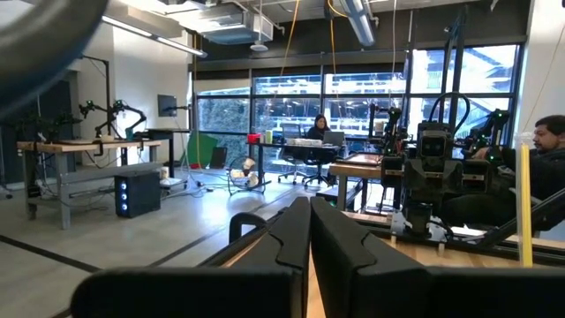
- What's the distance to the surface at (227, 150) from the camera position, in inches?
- Looks like 216.9 inches.
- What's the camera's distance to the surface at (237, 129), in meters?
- That's 5.469 meters.
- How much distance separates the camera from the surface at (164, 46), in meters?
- 5.074 meters from the camera.
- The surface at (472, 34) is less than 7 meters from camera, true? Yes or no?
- yes
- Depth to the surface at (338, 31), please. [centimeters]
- The depth is 477.8 centimeters.
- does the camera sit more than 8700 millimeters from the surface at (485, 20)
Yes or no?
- no
